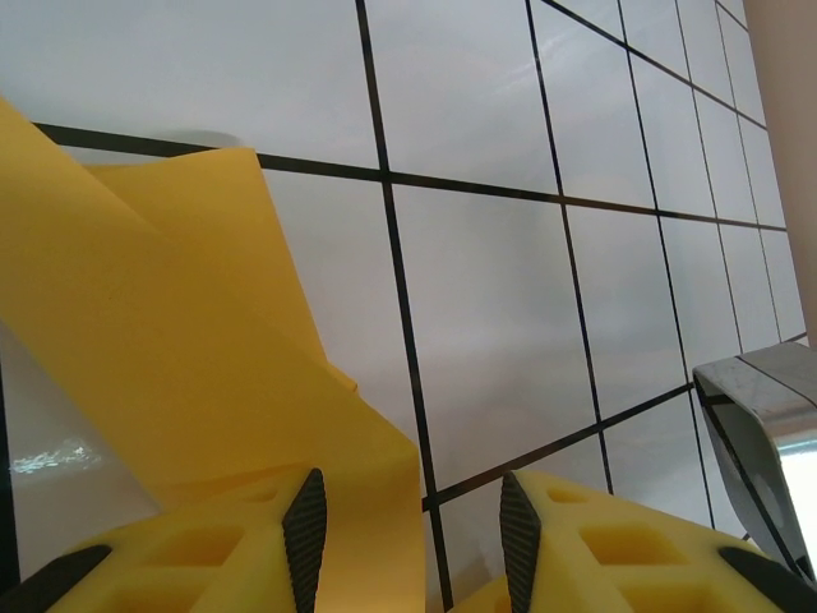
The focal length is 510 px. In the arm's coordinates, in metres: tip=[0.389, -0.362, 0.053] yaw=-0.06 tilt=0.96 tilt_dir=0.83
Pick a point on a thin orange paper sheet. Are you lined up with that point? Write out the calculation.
Thin orange paper sheet: pixel (206, 399)
Going straight down, the gripper lands at: (298, 476)
Error right in the picture ≈ -0.026 m
Error up in the picture ≈ 0.018 m
Picture right, in the arm's axes = (cos(yaw), sin(yaw)) = (cos(-0.06), sin(-0.06)) = (0.998, -0.060)
Picture up, in the arm's axes = (-sin(yaw), cos(yaw)) = (0.060, 0.998)
Move = error right × picture right + error up × picture up = -0.026 × (0.998, -0.060) + 0.018 × (0.060, 0.998) = (-0.025, 0.020) m
New position = tip + move = (0.389, -0.362) + (-0.025, 0.020) = (0.364, -0.342) m
Distance to move = √((-0.025)² + 0.020²) = 0.032 m
Lined up (within 0.02 m)? 0.032 ≥ 0.02, so no
